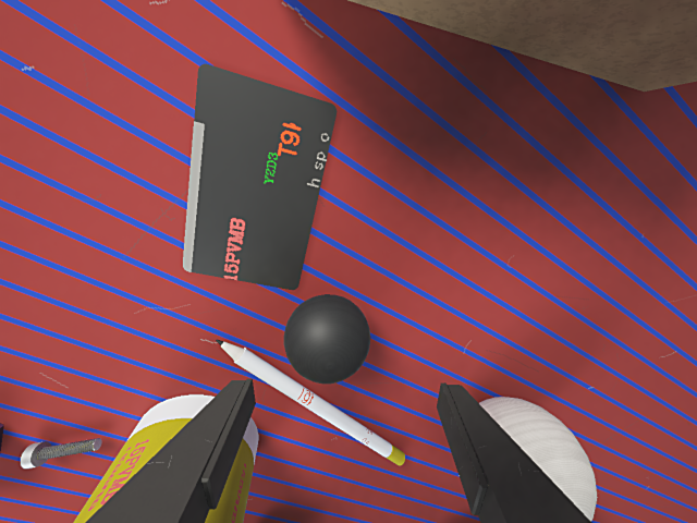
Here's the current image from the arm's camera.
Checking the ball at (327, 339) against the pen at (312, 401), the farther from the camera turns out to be the pen.
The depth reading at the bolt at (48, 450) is 15 cm.
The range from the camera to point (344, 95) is 12 cm.
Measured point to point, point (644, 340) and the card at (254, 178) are 26 cm apart.
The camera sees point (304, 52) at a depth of 11 cm.
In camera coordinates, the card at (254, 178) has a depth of 12 cm.
